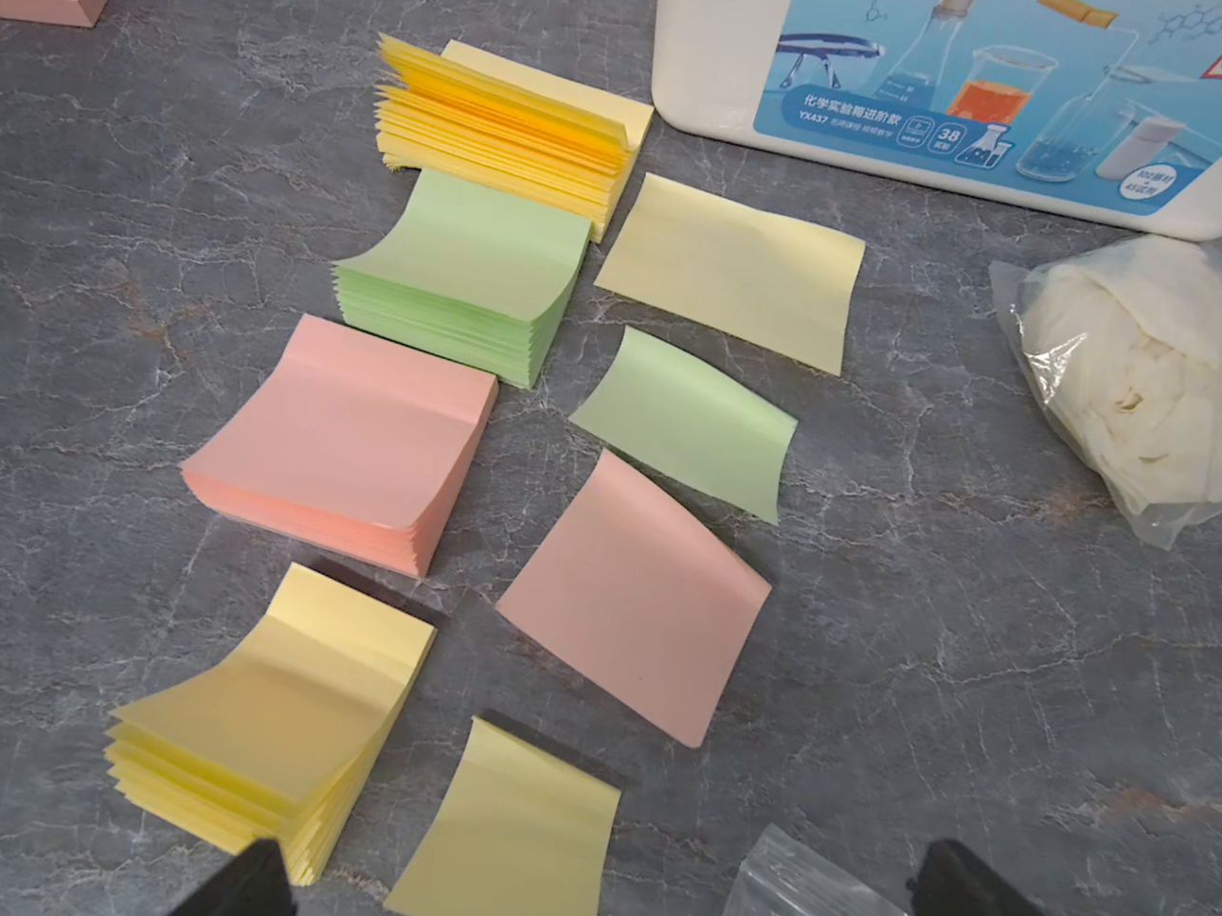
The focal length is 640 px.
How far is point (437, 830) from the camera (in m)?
0.195
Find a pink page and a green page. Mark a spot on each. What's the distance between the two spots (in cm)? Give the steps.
Pink page: pixel (637, 599), depth ≈ 22.1 cm
Green page: pixel (663, 409), depth ≈ 25.0 cm
Difference across the image ≈ 6.6 cm
Depth difference = 25.0 − 22.1 = 2.9 cm
Distance = √(difference across the image² + depth difference²) = √(6.6² + 2.9²) = 7.2 cm
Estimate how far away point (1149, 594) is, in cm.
24.1
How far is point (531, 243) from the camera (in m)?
0.273
